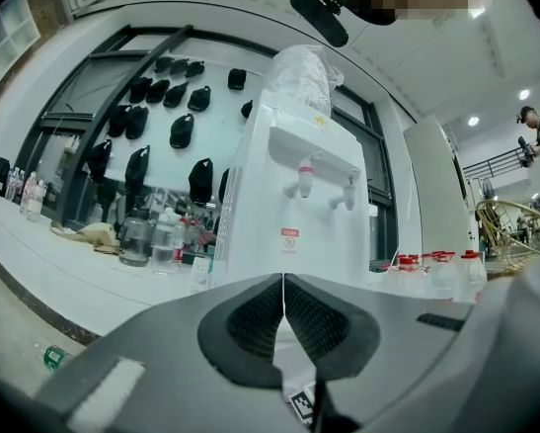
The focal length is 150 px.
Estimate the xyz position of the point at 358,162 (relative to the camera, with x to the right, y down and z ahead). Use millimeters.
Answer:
(212, -126, 305)

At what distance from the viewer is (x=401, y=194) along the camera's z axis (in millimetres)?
1209

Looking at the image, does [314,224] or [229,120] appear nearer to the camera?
[314,224]

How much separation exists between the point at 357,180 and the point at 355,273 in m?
0.211

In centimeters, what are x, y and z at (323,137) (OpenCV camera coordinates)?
(10.4, -15.4, 25.7)

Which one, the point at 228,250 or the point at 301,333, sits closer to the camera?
the point at 301,333

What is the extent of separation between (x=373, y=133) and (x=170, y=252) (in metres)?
2.097

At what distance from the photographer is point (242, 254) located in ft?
0.590

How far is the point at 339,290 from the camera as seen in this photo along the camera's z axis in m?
0.083

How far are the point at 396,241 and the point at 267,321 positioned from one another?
1.702 meters

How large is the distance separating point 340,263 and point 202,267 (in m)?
0.406

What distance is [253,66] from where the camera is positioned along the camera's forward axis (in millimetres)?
1032

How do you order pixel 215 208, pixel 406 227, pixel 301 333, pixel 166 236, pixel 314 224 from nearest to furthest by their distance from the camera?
pixel 301 333 < pixel 314 224 < pixel 166 236 < pixel 215 208 < pixel 406 227

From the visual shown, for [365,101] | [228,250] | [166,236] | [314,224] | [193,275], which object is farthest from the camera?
[365,101]

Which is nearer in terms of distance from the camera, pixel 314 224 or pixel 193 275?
pixel 314 224

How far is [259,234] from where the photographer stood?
218 mm

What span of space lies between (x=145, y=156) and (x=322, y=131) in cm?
95.9

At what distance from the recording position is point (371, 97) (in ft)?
4.722

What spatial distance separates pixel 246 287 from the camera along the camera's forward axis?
95 millimetres

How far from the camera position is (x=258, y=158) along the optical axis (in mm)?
202

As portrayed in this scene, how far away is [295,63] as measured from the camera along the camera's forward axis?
1.113 ft

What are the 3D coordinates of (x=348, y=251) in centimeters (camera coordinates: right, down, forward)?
(16.7, 7.8, 29.2)

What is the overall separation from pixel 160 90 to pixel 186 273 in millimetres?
1211
